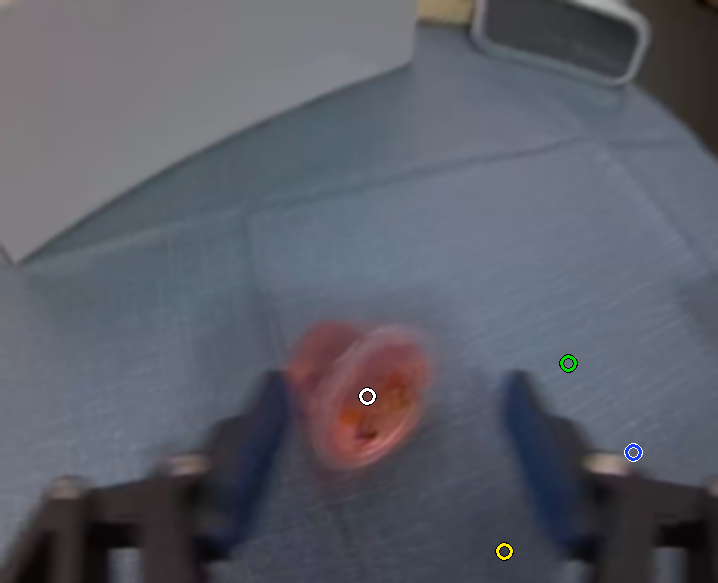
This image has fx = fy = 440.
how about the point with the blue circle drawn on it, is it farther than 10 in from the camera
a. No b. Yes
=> a.
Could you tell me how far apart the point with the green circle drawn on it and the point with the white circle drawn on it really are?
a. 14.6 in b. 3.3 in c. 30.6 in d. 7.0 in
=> b.
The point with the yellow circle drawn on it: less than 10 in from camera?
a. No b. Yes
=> b.
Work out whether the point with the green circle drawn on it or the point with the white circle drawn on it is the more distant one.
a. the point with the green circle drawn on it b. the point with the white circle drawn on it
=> a.
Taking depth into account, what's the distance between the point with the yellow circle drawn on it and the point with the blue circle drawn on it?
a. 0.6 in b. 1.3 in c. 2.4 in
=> c.
